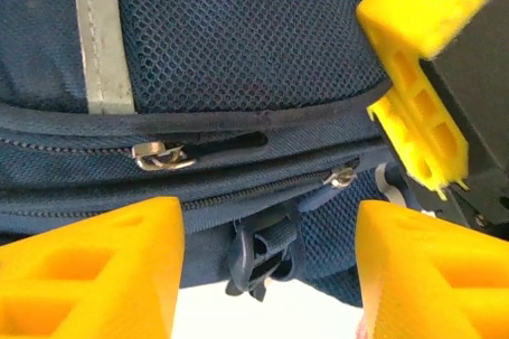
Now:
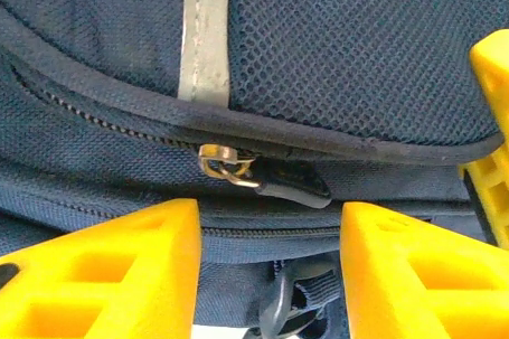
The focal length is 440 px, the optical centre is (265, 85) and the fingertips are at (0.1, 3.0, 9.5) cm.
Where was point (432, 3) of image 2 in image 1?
out of view
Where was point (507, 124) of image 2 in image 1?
[392, 70]
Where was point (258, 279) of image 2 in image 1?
[222, 238]
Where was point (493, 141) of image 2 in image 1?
[382, 86]
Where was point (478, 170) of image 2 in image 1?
[381, 110]
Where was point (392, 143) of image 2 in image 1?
[286, 111]
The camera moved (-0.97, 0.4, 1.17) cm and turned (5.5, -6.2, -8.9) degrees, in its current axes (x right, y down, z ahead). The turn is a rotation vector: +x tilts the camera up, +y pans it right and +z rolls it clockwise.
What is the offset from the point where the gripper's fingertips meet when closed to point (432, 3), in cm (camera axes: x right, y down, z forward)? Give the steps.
Same point in image 1: out of view, so can't triangulate
Depth: about 12.3 cm
Right of the camera = (x - centre x) * depth / focal length = (432 - 265) * 12.3 / 440 = 4.7 cm
Down from the camera = (y - centre y) * depth / focal length = (3 - 85) * 12.3 / 440 = -2.3 cm
From the fingertips = (right, down, depth) - fingertips = (4.7, -2.3, 12.3) - (0.1, 3.0, 9.5) = (4.6, -5.3, 2.8) cm
Between the fingers? no
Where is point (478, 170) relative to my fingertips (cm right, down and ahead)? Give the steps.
Same point in image 1: (381, 110)
Lens distortion: small
Without the rotation = (381, 110) rotated by (-5.5, 6.2, 8.9) degrees = (426, 177)
Parallax in x = 426 - 478 = -52 px
Pixels from centre = 426 - 265 = 161 px
Depth = (focal length * move right - pixels from centre * move ahead) / parallax = (440 * (-0.97) - 161 * 1.17) / (-52) = (-426.8 - 188.37) / (-52) = -615.17 / (-52) = 11.8 cm
Right of the camera = (x - centre x) * depth / focal length = (478 - 265) * 11.8 / 440 = 5.7 cm
Down from the camera = (y - centre y) * depth / focal length = (170 - 85) * 11.8 / 440 = 2.3 cm
From the fingertips = (right, down, depth) - fingertips = (5.7, 2.3, 11.8) - (0.1, 3.0, 9.5) = (5.6, -0.7, 2.3) cm
Between the fingers? no
